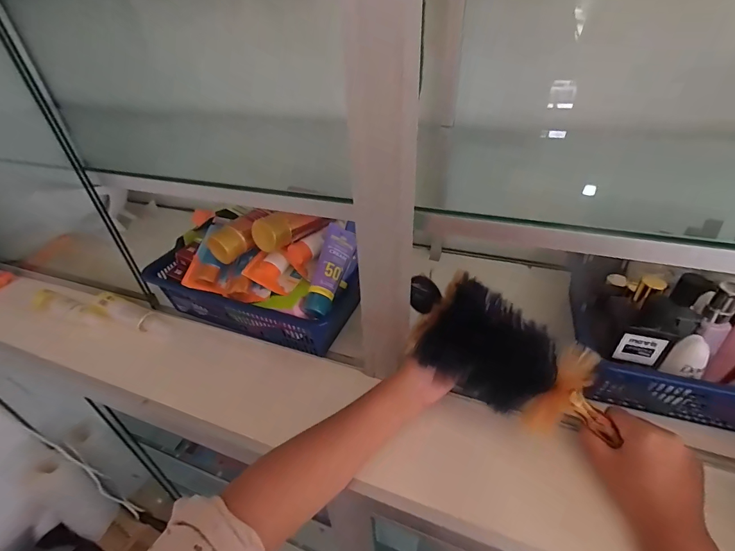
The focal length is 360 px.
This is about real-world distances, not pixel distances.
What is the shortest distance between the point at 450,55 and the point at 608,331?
16.94 inches

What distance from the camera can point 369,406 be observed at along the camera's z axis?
0.419m

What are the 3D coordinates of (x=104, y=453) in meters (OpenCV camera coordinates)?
(-0.759, 0.516, 1.004)

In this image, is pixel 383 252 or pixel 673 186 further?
pixel 673 186

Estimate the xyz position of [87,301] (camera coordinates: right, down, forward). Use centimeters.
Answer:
(-50.1, 4.7, 62.7)

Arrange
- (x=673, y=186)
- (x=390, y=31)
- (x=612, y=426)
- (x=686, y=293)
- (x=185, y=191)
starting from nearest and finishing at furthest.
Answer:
1. (x=390, y=31)
2. (x=612, y=426)
3. (x=686, y=293)
4. (x=673, y=186)
5. (x=185, y=191)

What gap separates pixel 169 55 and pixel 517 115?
3.062ft

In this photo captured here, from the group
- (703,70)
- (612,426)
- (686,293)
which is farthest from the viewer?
(703,70)

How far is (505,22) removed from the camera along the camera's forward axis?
52.5 cm

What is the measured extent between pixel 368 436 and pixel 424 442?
0.069 m

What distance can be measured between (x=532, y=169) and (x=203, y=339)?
2.055 feet

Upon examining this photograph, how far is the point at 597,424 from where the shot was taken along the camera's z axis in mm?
378

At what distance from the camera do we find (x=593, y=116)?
22.84 inches

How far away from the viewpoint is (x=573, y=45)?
541mm

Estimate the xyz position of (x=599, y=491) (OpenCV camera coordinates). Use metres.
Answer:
(0.234, 0.220, 0.369)

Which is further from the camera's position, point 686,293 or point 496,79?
point 496,79

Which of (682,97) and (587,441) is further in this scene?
(682,97)

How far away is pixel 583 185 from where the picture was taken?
0.619 m

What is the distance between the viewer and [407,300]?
0.409 m

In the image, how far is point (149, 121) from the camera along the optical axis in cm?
95.0

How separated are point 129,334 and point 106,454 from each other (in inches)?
28.85

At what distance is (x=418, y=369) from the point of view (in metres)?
0.424

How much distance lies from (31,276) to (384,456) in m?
0.713
